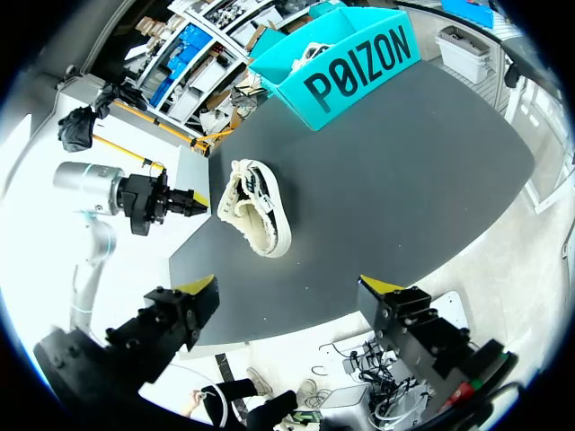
In this picture, how far from the camera is the shoebox at pixel (351, 75) (millimeters)? Answer: 307 mm
the shoe at pixel (252, 206) or the spot at (205, 111) nearer to camera Answer: the shoe at pixel (252, 206)
nearer the camera? the spot at (181, 157) or the spot at (207, 101) Answer: the spot at (181, 157)
In three-dimensional space, how far apart are the shoe at pixel (252, 206) and the shoebox at pixel (351, 75) (millimeters)? Answer: 355 mm
How much distance separates the camera from the spot at (267, 107) (millimeters)? Answer: 578 mm
So how far away from us is the spot at (342, 191) in this picture (millimeters)? Answer: 339 mm
Need to know if the spot at (289, 127) is further from the camera than the spot at (448, 231). Yes or no? Answer: yes
